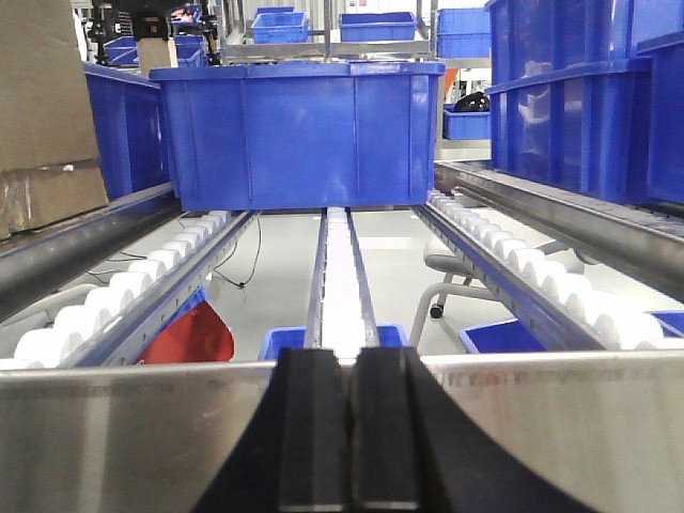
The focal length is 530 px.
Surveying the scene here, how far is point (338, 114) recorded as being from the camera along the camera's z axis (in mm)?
642

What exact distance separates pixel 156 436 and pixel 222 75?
0.515m

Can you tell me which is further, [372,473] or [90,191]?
[90,191]

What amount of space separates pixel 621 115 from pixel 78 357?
24.63 inches

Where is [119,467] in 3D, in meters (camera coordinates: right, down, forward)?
(-0.075, 0.077, 0.180)

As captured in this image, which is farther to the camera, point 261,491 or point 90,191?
point 90,191

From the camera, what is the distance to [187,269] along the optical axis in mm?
465

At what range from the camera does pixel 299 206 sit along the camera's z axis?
688 millimetres

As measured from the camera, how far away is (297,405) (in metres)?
0.089

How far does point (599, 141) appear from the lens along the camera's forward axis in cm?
63.7

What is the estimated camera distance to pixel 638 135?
0.636m

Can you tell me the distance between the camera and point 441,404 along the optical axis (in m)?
0.092

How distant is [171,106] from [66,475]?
54.1cm

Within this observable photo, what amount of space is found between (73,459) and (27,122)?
37.6cm

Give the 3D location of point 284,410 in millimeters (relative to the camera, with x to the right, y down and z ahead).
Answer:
(-9, 29, 88)

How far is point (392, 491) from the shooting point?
0.228 feet
